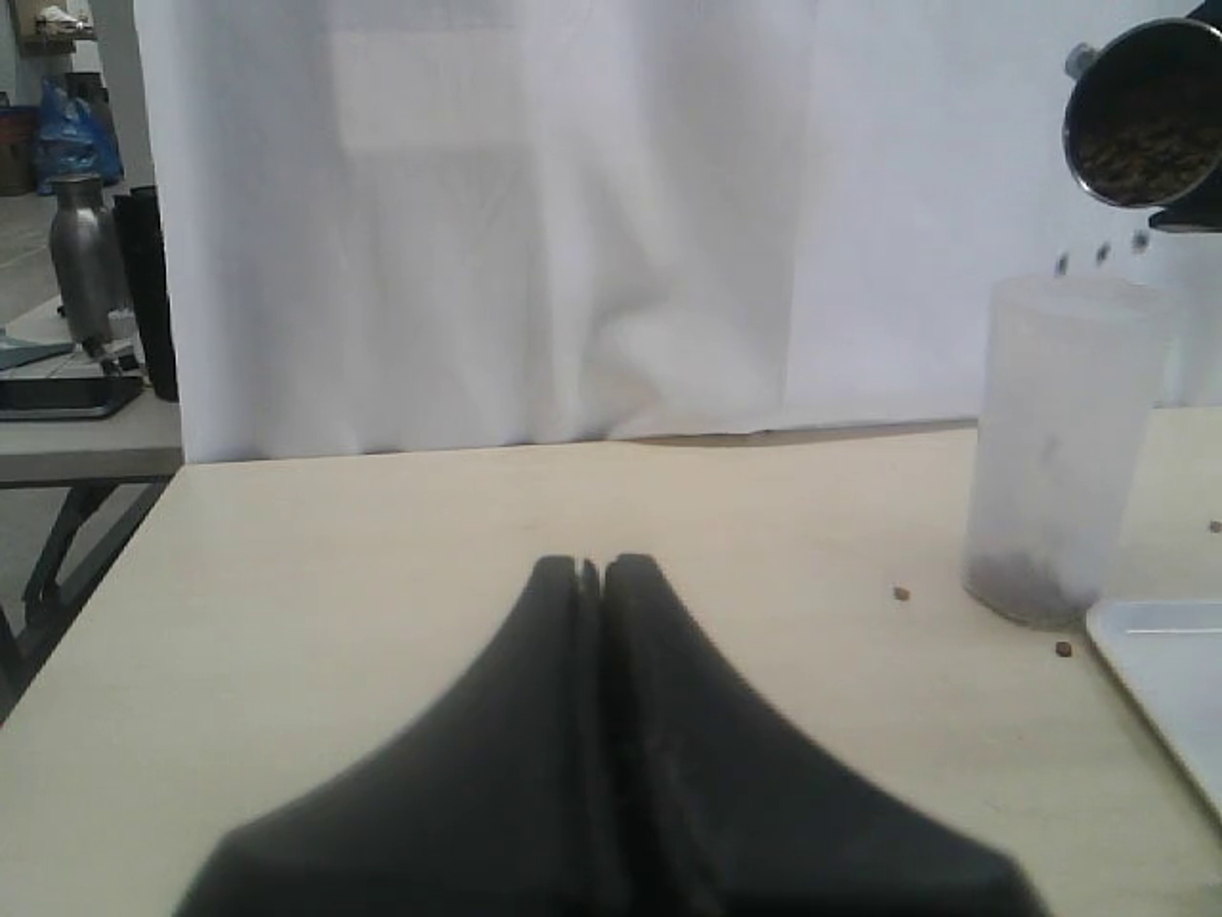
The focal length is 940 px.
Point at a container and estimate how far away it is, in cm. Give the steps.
Location: (1079, 344)
Endpoints: (1047, 628), (1086, 280)
Span in pixels = √((1086 - 1047)² + (628 - 280)²) = 350 px
Real span ≈ 18.1 cm
Distance from the camera = focal length × real span / span in pixels = 940 × 18.1 / 350 = 48.6 cm
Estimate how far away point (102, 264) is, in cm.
100.2
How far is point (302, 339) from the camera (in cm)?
68.5
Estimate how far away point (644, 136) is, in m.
0.631
